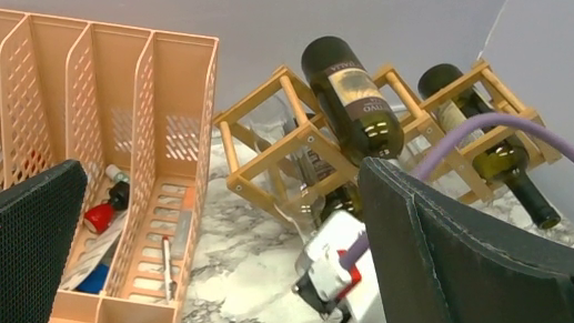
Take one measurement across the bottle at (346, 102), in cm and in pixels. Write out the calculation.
Physical size ≈ 6.9 cm
Edge pixels: (324, 114), (376, 88)
Apparent size = √((376 - 324)² + (114 - 88)²) = 58 px
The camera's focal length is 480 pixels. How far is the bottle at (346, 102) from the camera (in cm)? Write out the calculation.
Distance = focal length × physical size / apparent size = 480 × 6.9 / 58 = 57.1 cm
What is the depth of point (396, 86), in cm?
63.2
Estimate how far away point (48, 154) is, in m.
0.722
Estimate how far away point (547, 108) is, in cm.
85.4
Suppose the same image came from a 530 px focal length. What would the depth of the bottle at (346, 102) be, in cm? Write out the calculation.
Distance = focal length × physical size / apparent size = 530 × 6.9 / 58 = 63.1 cm
